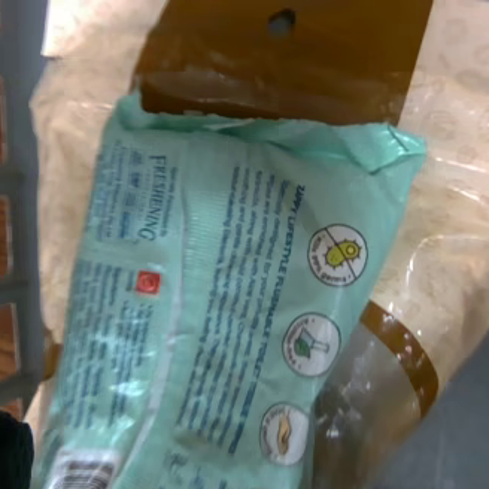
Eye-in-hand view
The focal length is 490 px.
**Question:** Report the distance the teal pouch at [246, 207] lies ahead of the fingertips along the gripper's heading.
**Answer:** Close to 31 mm.

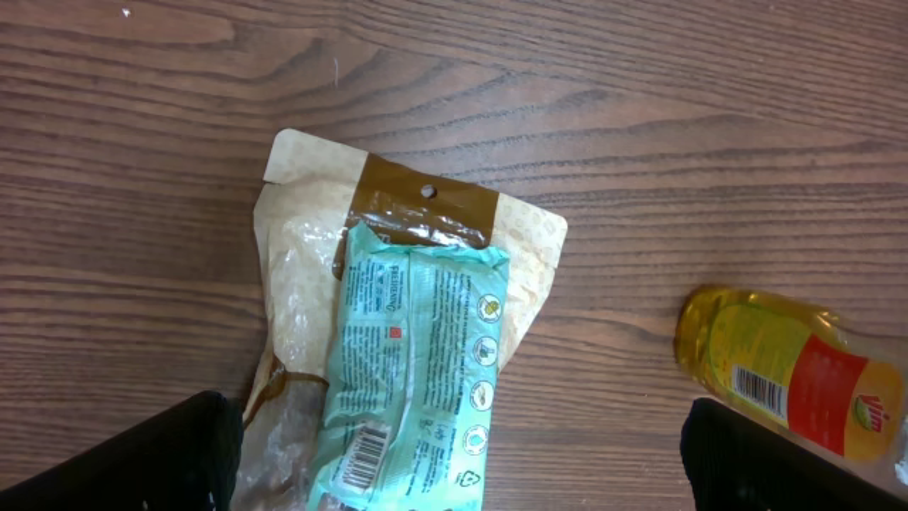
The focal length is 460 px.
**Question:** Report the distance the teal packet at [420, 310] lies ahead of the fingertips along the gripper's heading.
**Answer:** Close to 99 mm.

